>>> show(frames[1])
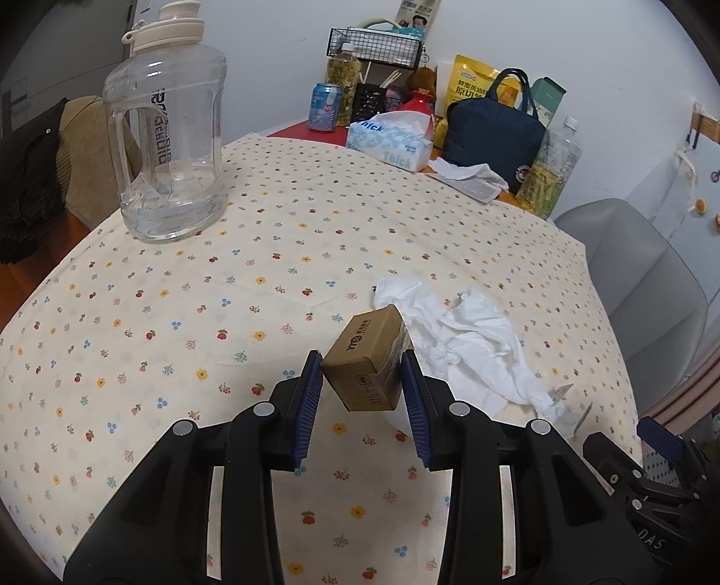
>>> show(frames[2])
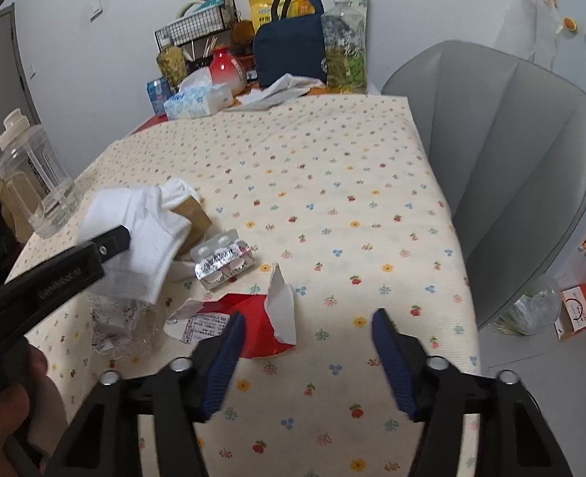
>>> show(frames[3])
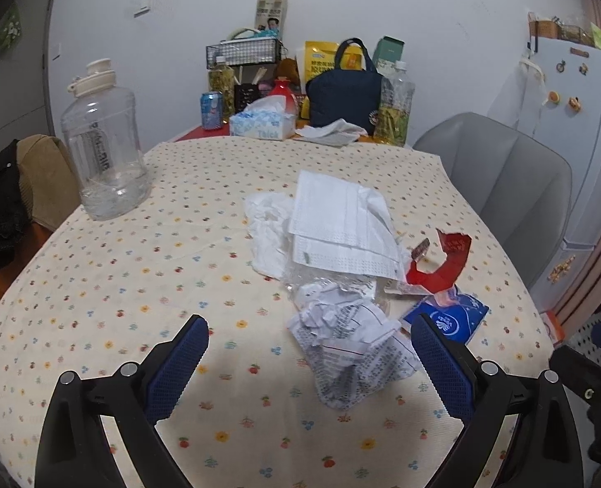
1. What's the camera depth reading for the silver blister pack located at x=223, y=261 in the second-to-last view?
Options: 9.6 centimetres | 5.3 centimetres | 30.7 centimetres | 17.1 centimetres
17.1 centimetres
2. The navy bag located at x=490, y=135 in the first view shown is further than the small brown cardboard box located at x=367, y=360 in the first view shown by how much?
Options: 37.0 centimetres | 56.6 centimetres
37.0 centimetres
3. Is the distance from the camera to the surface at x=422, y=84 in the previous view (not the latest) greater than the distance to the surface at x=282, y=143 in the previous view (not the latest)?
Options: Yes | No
Yes
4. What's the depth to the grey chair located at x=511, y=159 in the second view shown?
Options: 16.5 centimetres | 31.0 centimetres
31.0 centimetres
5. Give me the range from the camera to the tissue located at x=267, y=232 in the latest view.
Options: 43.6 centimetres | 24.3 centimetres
24.3 centimetres
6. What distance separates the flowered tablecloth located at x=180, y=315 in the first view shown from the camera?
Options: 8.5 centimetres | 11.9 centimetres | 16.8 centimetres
16.8 centimetres
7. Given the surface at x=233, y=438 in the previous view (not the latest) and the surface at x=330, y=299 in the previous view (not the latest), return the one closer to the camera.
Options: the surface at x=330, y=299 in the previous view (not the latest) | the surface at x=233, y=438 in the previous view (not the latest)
the surface at x=233, y=438 in the previous view (not the latest)
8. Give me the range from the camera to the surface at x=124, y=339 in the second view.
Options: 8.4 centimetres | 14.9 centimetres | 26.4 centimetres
14.9 centimetres
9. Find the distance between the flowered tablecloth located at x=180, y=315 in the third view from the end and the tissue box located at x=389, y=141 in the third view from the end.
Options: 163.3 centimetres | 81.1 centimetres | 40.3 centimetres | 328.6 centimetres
40.3 centimetres
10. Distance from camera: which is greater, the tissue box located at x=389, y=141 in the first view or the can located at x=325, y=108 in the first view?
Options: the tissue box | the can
the can
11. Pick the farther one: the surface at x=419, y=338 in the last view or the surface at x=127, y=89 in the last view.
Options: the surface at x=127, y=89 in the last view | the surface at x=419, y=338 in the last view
the surface at x=127, y=89 in the last view
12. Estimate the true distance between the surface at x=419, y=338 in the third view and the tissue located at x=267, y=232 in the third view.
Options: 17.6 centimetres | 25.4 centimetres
17.6 centimetres
